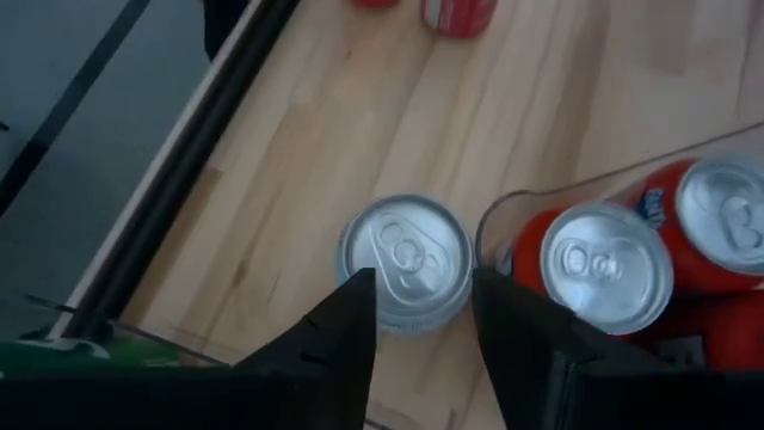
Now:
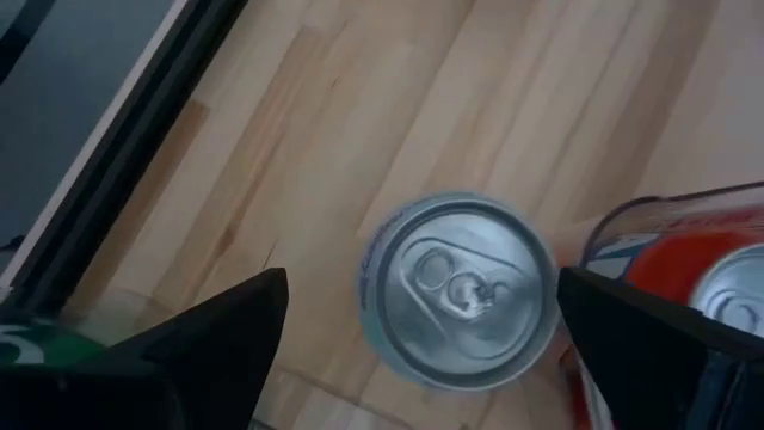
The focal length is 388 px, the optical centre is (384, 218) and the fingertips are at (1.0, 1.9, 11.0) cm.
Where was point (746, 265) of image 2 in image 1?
[577, 223]
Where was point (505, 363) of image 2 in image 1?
[437, 303]
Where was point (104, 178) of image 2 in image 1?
[141, 232]
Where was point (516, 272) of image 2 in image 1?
[442, 250]
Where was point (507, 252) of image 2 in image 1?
[436, 231]
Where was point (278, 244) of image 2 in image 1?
[282, 274]
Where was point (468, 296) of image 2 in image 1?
[409, 259]
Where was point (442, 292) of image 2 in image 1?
[392, 249]
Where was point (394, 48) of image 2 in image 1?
[361, 115]
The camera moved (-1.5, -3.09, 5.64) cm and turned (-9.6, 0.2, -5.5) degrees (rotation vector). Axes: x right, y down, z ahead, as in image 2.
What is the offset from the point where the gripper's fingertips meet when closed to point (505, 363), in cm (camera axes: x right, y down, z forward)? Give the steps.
Match in image 1: (437, 303)
Lens distortion: small
With the camera's turn undone = (437, 303) rotated by (9.6, -0.2, 5.5) degrees = (429, 241)
Disparity in y = 241 − 363 = -122 px
Pixels from centre = 241 − 218 = 23 px
Depth = (focal length × move down − pixels from centre × move ahead) / disparity = (388 × (-3.09) − 23 × 5.64) / (-122) = (-1198.92 − 129.72) / (-122) = -1328.64 / (-122) = 10.9 cm
Right of the camera = (x − centre x) × depth / focal length = (505 − 384) × 10.9 / 388 = 3.4 cm
Down from the camera = (y − centre y) × depth / focal length = (363 − 218) × 10.9 / 388 = 4.1 cm
Offset = (right, down, depth) − fingertips = (3.4, 4.1, 10.9) − (1.0, 1.9, 11.0) = (2.4, 2.2, -0.1) cm
Between the fingers? no
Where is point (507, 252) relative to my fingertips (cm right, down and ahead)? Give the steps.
Match in image 1: (436, 231)
Lens distortion: small
With the camera's turn undone = (436, 231) rotated by (9.6, -0.2, 5.5) degrees = (437, 171)
Disparity in y = 171 − 252 = -81 px
Pixels from centre = 171 − 218 = -47 px
Depth = (focal length × move down − pixels from centre × move ahead) / disparity = (388 × (-3.09) − (-47) × 5.64) / (-81) = (-1198.92 − (-265.08)) / (-81) = -933.84 / (-81) = 11.5 cm
Right of the camera = (x − centre x) × depth / focal length = (507 − 384) × 11.5 / 388 = 3.6 cm
Down from the camera = (y − centre y) × depth / focal length = (252 − 218) × 11.5 / 388 = 1.0 cm
Offset = (right, down, depth) − fingertips = (3.6, 1.0, 11.5) − (1.0, 1.9, 11.0) = (2.6, -0.9, 0.5) cm
Between the fingers? maybe
